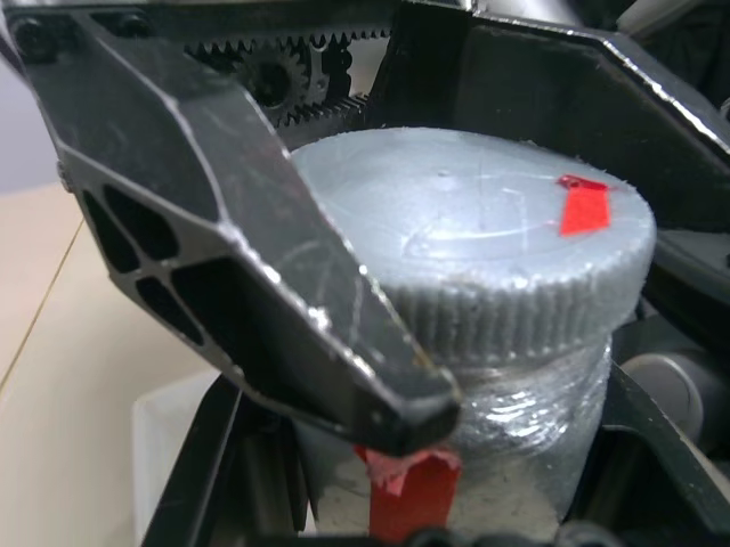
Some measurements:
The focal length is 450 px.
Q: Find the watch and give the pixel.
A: Can't see any watch.
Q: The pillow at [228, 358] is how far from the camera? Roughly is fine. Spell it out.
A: No pillow visible.
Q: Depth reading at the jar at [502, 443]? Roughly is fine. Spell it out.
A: Five centimetres.
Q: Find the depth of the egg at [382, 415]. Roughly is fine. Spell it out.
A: No egg visible.
